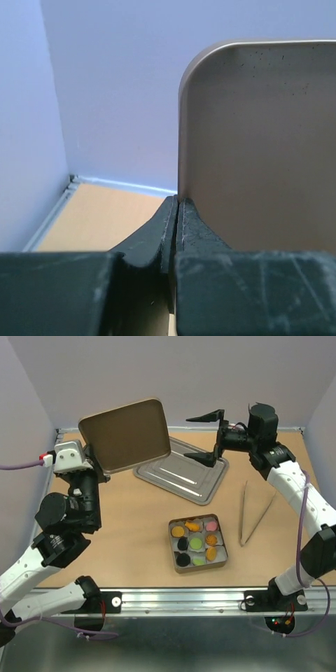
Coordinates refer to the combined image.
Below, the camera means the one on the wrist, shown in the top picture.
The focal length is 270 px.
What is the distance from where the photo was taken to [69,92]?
2.277 ft

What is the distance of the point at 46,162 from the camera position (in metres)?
0.718

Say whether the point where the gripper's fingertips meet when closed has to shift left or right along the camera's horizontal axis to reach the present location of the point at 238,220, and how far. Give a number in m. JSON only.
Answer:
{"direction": "right", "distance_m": 0.038}

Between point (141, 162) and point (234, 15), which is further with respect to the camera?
point (141, 162)

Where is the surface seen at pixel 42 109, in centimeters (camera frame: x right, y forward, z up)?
(-29.1, 66.0, 13.6)

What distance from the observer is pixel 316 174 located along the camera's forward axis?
159mm

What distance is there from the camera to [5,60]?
520mm

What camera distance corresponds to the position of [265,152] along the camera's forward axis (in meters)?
0.149

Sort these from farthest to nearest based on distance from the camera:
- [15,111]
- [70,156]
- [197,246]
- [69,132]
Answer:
1. [70,156]
2. [69,132]
3. [15,111]
4. [197,246]

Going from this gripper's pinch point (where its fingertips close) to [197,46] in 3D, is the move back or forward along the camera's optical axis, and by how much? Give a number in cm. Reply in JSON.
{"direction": "forward", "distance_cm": 42.3}

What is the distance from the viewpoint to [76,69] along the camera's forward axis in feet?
2.144

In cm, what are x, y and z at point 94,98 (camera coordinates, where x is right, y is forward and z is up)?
(-17.9, 69.2, 17.0)

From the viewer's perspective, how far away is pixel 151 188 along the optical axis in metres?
0.828

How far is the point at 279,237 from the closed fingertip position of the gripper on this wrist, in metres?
0.080

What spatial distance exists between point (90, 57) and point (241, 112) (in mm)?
577

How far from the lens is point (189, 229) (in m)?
0.094

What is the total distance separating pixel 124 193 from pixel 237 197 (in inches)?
26.19

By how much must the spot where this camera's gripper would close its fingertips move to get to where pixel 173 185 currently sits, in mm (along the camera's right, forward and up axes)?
(12, 663, -34)

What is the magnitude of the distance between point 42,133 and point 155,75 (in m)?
0.303

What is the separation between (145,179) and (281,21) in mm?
524

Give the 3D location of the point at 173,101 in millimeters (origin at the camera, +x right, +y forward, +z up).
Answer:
(15, 656, 159)

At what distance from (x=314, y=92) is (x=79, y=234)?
2.101 feet

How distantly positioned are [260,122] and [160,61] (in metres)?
0.514

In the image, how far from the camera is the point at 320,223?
17.8cm

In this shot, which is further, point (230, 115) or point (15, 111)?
point (15, 111)

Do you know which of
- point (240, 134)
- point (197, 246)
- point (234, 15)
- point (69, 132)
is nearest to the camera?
point (197, 246)

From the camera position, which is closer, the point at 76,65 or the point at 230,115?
the point at 230,115
